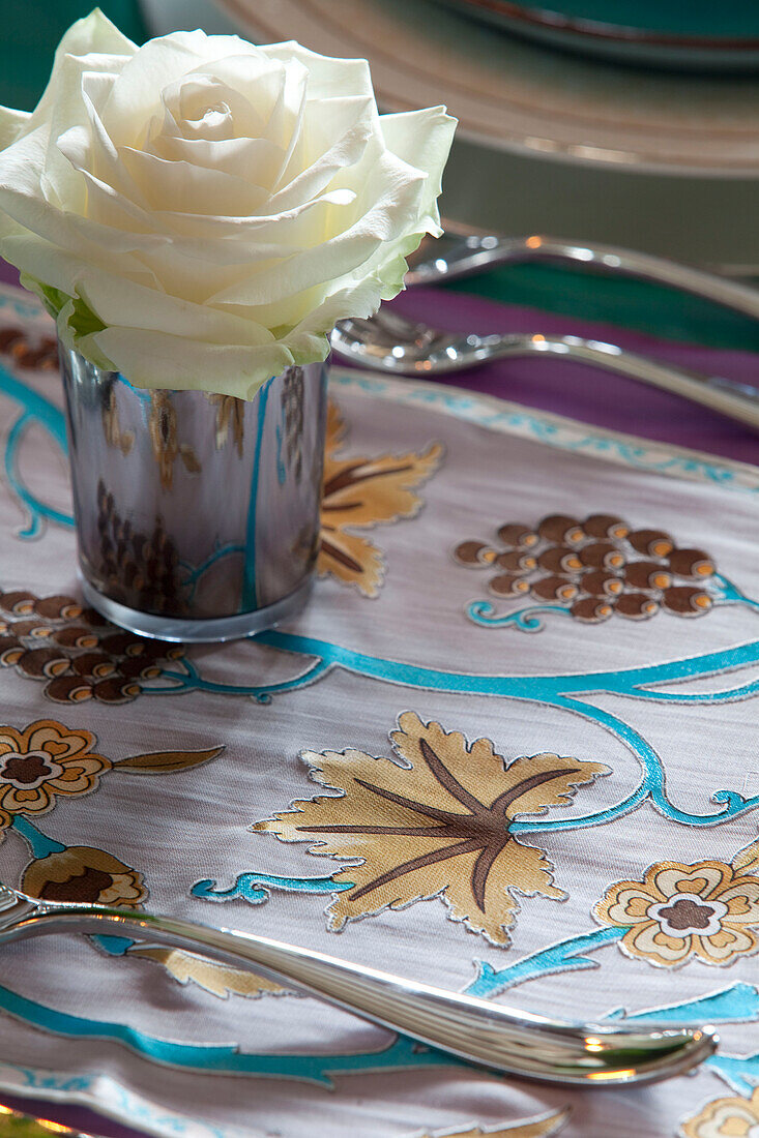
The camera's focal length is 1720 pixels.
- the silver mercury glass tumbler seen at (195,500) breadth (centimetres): 7.6
